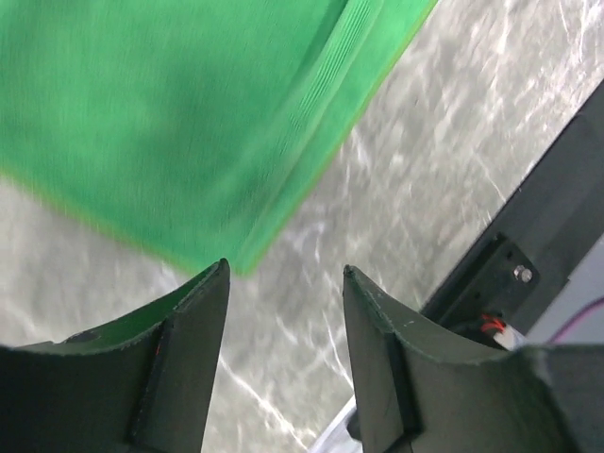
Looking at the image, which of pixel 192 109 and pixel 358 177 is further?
pixel 358 177

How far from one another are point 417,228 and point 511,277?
107 mm

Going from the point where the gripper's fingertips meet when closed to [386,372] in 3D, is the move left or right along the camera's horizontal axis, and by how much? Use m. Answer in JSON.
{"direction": "right", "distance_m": 0.024}

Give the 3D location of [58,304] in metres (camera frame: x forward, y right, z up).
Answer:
(0.186, -0.124, -0.038)

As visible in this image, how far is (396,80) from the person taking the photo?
8.35 inches

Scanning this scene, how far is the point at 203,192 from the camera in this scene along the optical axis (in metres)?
0.194

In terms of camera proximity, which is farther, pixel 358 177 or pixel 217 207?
pixel 358 177

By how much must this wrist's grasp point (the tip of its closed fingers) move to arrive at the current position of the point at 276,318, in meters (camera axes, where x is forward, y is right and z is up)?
(0.089, -0.009, -0.040)

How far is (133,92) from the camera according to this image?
0.547ft

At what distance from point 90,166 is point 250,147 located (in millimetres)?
77

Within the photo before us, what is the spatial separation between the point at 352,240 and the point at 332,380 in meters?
0.114

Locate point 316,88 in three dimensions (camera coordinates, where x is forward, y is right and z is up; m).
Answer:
(0.197, 0.009, 0.075)

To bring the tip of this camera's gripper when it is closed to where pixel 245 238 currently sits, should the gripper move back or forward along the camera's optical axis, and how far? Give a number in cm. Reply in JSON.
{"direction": "forward", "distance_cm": 6.2}

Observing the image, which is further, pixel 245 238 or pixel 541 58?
pixel 541 58

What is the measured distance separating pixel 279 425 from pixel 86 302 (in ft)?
0.544

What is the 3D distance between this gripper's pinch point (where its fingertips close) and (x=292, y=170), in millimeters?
77

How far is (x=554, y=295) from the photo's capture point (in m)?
0.336

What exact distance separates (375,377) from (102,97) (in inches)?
6.32

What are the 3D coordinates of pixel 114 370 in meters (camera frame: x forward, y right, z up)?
(0.060, -0.030, -0.023)

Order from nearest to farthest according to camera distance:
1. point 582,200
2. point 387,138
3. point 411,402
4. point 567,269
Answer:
point 411,402 → point 387,138 → point 582,200 → point 567,269

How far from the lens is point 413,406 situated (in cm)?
6.0

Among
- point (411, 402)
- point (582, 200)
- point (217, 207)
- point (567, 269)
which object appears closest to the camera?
point (411, 402)

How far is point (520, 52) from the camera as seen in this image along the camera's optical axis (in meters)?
0.237

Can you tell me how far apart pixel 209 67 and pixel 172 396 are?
5.77 inches

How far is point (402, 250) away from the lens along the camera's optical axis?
0.258 m

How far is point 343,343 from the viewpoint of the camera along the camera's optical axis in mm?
267

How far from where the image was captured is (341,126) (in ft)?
0.688
